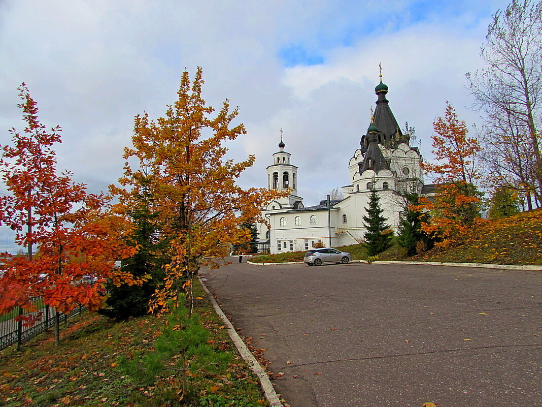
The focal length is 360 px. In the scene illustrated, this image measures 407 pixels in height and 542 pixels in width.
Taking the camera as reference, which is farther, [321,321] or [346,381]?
[321,321]

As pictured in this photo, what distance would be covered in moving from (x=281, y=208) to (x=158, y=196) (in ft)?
180

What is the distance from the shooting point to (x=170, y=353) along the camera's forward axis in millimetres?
3479

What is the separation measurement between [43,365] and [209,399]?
13.4 ft

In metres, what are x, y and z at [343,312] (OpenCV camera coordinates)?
(1.65, 2.48, 8.26)

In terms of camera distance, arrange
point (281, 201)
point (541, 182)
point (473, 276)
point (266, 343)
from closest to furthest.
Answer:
point (266, 343), point (473, 276), point (541, 182), point (281, 201)

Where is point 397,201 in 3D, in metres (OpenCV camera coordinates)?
(10.94, -0.18, 31.48)

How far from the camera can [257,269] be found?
92.9ft

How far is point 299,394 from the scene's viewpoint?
4.13 metres

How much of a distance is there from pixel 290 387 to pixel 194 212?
209 inches

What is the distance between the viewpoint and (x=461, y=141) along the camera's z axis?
65.2 feet

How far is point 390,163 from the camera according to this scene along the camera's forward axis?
38969 millimetres

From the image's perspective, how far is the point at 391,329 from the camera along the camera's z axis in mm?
6461

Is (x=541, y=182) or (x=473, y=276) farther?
(x=541, y=182)

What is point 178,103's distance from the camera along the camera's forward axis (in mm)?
9391

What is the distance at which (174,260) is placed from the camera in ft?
21.7

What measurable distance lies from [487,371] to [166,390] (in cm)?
373

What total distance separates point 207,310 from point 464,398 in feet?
22.4

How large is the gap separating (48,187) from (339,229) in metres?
51.1

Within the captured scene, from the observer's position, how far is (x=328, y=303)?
380 inches

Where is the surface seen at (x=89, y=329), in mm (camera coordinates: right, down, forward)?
(-4738, 3287, 9477)

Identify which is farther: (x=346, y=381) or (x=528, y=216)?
(x=528, y=216)

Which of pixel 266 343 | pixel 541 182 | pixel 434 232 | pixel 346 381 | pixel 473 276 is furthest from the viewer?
pixel 434 232
